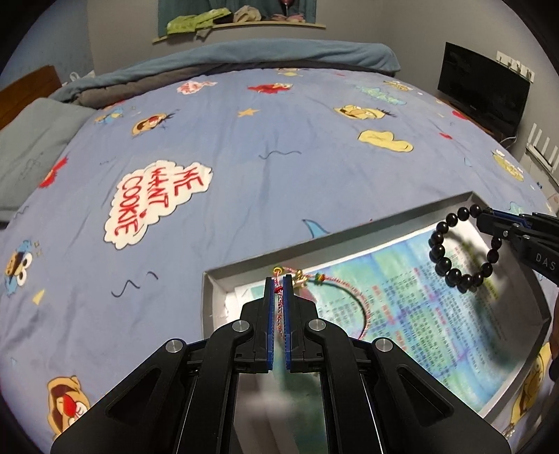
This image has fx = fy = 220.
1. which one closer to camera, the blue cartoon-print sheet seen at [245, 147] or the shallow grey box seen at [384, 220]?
The shallow grey box is closest.
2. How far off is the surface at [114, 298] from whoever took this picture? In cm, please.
It's about 14.9 cm away.
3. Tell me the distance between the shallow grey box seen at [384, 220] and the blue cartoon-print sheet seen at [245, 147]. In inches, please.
Somewhere around 8.8 in.
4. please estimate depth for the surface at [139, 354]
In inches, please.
The surface at [139, 354] sits about 4.8 in away.
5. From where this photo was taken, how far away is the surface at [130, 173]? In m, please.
Looks like 0.270 m.
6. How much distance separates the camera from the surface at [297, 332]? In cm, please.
About 7.7 cm.
